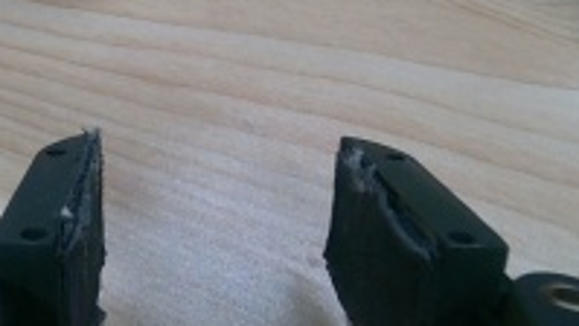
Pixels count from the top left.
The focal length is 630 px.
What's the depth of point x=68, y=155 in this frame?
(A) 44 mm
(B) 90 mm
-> B
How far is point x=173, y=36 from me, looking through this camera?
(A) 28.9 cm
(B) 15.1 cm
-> B
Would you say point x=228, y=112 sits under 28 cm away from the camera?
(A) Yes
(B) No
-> A
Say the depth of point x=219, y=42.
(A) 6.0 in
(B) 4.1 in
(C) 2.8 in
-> A
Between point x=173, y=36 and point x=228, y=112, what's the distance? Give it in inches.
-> 1.0 in
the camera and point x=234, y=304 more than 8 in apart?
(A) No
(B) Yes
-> A
